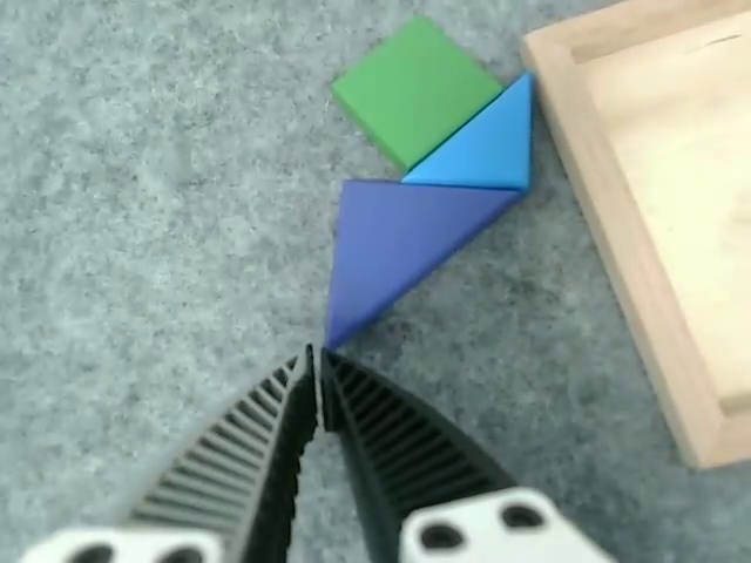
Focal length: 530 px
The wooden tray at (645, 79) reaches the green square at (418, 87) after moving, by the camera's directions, 0.063 m to the left, 0.002 m down and 0.001 m forward.
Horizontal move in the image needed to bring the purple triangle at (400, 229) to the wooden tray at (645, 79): right.
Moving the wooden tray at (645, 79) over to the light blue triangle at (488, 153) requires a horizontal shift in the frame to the left.
